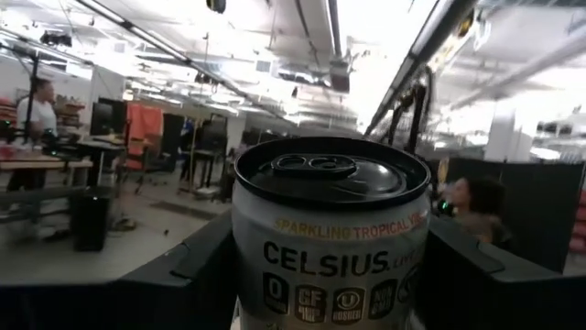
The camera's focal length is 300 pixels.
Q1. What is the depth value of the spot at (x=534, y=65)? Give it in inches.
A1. 137.2 in

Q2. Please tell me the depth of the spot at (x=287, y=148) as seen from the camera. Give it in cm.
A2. 9.9 cm

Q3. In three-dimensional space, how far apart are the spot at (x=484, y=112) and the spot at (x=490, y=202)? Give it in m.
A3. 3.170 m

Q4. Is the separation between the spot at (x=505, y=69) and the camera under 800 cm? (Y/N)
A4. Y

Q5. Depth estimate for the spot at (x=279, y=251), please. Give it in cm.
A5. 7.1 cm

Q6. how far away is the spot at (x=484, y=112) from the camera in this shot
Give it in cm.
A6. 438.5 cm

